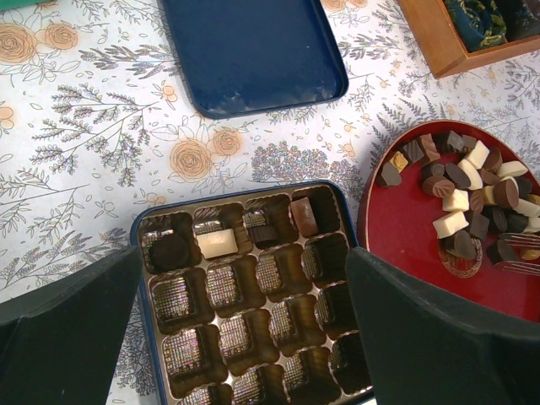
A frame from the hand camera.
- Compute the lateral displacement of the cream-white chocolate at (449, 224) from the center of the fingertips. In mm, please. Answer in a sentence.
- The lateral move that lines the hand up with the cream-white chocolate at (449, 224) is 228 mm to the right.
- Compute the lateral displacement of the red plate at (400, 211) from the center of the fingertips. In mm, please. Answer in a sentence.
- The lateral move that lines the hand up with the red plate at (400, 211) is 171 mm to the right.
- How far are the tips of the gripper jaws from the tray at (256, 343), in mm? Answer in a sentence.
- From the end effector fingertips to the tray at (256, 343) it is 185 mm.
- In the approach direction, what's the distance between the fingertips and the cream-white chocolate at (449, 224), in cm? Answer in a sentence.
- The axial distance from the jaws to the cream-white chocolate at (449, 224) is 16.5 cm.
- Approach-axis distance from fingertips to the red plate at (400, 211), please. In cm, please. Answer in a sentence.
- Projected onto the approach axis, the distance from the fingertips to the red plate at (400, 211) comes to 17.4 cm.
